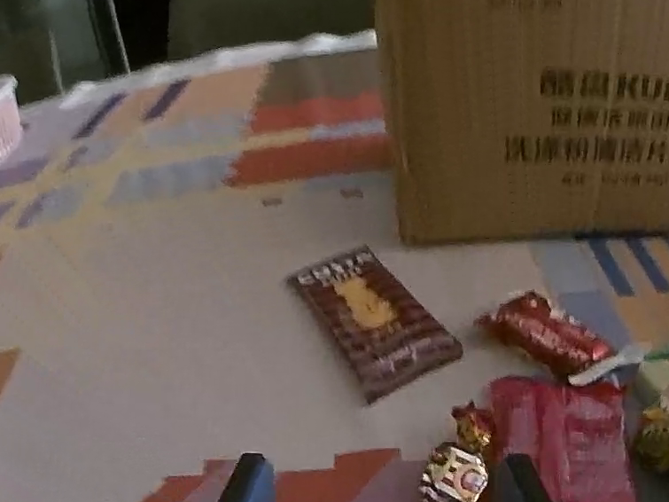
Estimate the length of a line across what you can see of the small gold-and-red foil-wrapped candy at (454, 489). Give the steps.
True size: about 2.1 cm
Endpoints: (421, 476), (479, 500)
Size in pixels = sqrt((479 - 421)^2 + (500 - 476)^2) = 63 px
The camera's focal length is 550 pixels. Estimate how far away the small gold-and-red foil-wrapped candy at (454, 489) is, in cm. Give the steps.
Depth = focal length * true size / size in pixels = 550 * 2.1 / 63 = 18.3 cm
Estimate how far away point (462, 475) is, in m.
0.171
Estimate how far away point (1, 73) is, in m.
0.660
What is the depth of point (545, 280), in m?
0.262
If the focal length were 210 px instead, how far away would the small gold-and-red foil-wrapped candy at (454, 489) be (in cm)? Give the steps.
Depth = focal length * true size / size in pixels = 210 * 2.1 / 63 = 7.0 cm
